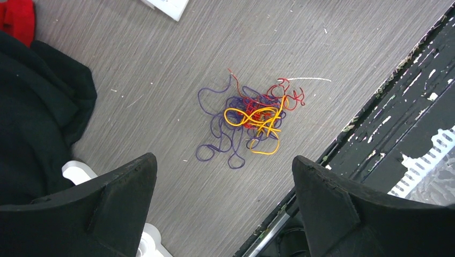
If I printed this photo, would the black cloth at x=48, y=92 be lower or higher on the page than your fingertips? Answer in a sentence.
The black cloth at x=48, y=92 is higher in the photo.
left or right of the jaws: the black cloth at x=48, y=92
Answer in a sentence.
To grasp the black cloth at x=48, y=92, the jaws have to slide left.
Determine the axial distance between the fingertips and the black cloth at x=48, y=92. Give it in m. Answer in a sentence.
The forward distance from the fingertips along the gripper's axis to the black cloth at x=48, y=92 is 0.163 metres.
